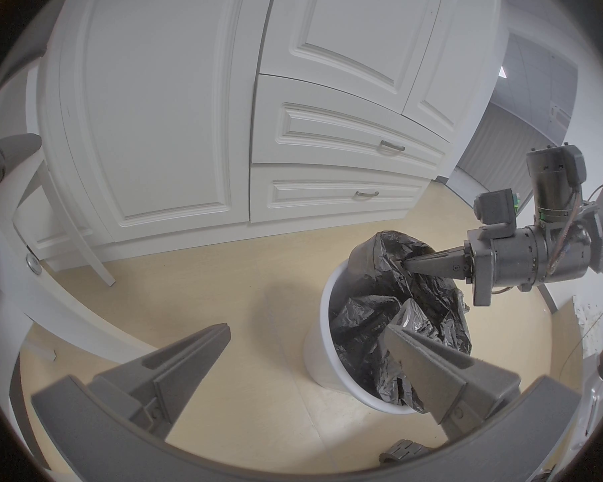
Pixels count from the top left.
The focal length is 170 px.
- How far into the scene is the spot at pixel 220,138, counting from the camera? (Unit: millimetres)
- approximately 297 millimetres
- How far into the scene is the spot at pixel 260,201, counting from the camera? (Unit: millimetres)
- approximately 452 millimetres
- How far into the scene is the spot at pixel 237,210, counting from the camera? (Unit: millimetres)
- approximately 445 millimetres
